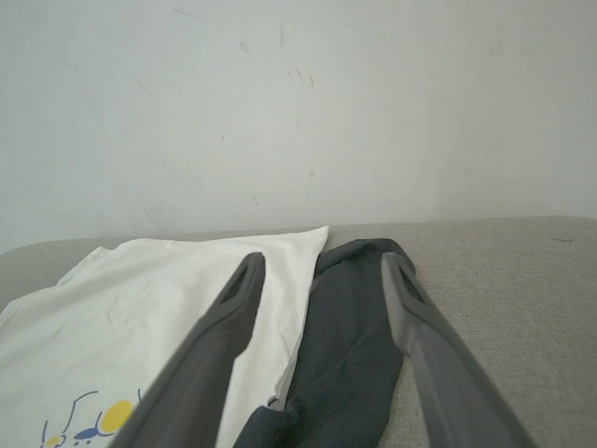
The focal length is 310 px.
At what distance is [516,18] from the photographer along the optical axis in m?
0.371

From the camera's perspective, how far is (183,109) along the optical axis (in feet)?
1.816

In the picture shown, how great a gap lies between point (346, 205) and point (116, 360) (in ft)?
1.369

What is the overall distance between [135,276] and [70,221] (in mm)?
529

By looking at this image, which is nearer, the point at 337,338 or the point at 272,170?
the point at 337,338

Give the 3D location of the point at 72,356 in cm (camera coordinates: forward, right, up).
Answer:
(29.0, -20.4, -12.0)

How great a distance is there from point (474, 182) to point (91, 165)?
75.0cm

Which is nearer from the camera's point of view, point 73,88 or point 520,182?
point 520,182

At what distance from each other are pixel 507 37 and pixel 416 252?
0.322m

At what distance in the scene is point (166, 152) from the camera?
0.610 meters

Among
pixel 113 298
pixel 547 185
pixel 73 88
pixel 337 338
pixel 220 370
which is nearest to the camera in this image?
pixel 220 370

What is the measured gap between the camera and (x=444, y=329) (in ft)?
0.240

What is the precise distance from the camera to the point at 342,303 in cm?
27.6

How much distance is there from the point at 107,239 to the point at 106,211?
192mm

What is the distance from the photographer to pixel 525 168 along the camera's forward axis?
46.4 centimetres

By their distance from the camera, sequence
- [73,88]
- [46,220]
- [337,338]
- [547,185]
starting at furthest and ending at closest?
1. [46,220]
2. [73,88]
3. [547,185]
4. [337,338]

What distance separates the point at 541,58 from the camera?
386mm

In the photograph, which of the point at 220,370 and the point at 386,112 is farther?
the point at 386,112

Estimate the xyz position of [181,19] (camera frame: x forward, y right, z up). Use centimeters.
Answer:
(47.5, -17.8, 31.2)

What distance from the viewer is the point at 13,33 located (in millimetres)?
551

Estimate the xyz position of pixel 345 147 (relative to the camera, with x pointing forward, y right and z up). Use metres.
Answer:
(0.519, 0.079, 0.131)

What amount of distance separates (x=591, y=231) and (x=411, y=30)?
351 mm

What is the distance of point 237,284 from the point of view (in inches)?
3.79
